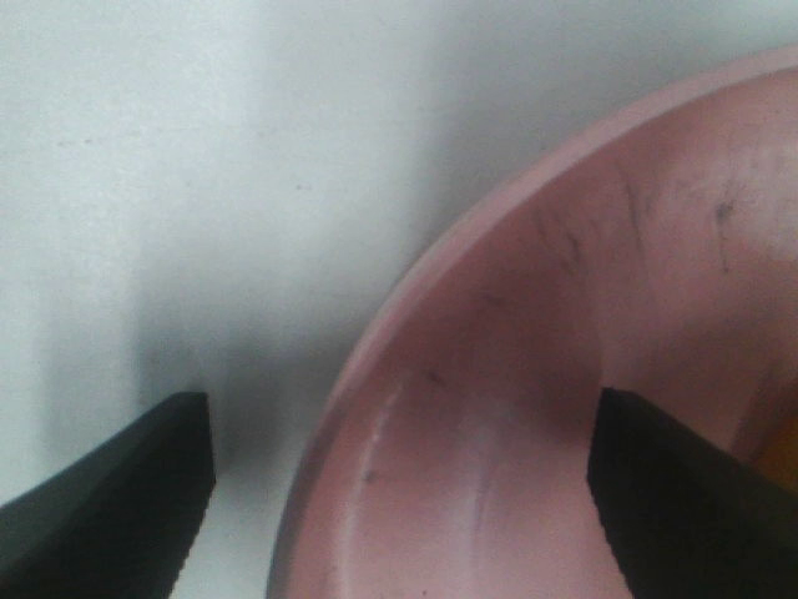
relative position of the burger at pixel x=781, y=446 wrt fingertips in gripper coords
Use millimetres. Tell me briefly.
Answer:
Estimate: 77 mm to the right, 6 mm down and 4 mm forward.
